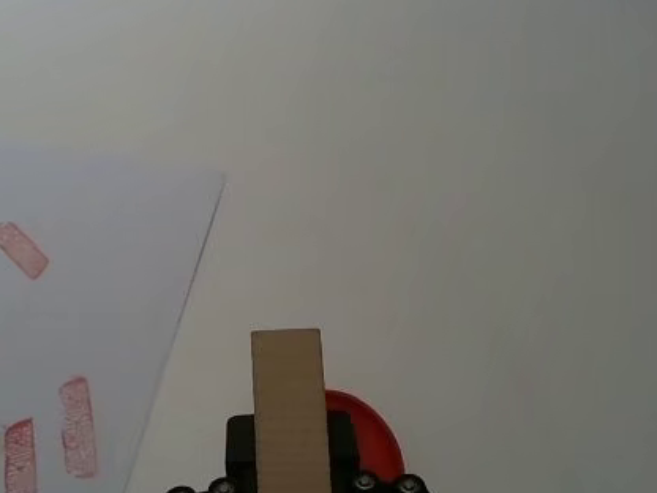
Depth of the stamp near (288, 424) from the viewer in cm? 15.5 cm.
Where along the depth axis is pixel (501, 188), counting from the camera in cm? 30.7 cm.
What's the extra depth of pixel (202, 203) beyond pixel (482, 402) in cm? 4.6 cm.
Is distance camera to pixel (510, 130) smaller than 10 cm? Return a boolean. False
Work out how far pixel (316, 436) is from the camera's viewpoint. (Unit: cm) 15.5 cm.
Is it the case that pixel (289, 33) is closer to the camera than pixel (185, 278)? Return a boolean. False
